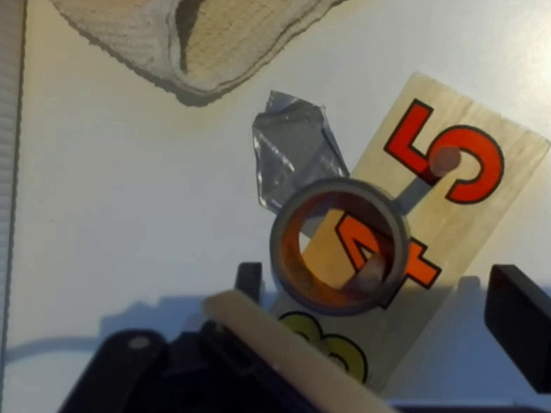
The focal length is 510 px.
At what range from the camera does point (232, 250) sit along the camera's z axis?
218mm

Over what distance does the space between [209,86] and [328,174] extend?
0.06m

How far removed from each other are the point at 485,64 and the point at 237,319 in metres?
0.14

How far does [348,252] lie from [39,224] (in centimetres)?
15.0

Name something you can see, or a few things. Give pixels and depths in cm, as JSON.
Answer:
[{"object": "wooden board", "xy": [453, 245], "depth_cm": 18.7}, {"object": "black tape", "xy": [297, 263], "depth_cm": 19.2}]

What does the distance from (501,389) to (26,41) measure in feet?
0.84

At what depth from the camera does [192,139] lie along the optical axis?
0.22 m

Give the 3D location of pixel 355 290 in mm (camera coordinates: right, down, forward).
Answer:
(30, 32, 191)

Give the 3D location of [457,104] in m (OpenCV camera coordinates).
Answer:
(0.066, -0.037, 0.185)

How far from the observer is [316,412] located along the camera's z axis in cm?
8.0

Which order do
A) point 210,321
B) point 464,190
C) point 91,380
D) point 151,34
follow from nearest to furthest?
point 91,380 < point 210,321 < point 464,190 < point 151,34

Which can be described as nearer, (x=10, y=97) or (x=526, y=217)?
(x=526, y=217)

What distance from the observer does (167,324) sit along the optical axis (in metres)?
0.23

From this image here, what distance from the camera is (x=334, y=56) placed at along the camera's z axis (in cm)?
20.7

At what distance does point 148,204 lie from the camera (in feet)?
0.75

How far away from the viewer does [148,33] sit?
20.6 cm

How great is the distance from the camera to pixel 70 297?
24.2cm

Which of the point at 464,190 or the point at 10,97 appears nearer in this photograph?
the point at 464,190
